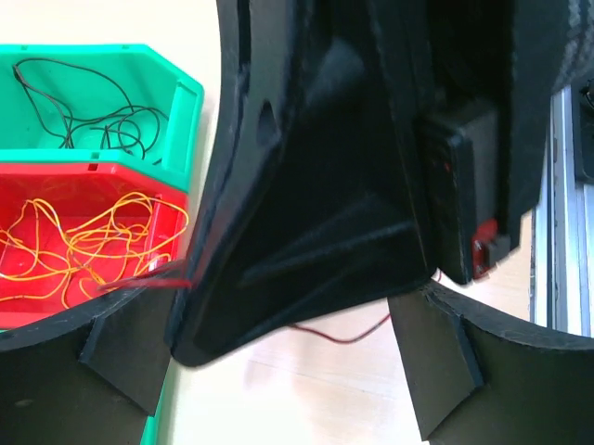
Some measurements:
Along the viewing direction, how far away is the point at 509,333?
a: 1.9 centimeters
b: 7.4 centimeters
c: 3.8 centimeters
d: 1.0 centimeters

b

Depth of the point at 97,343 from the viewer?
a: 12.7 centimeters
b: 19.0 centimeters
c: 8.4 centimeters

c

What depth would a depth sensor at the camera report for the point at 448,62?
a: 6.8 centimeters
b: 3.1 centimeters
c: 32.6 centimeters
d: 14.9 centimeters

a

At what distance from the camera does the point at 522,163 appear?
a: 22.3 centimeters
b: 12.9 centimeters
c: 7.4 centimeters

c

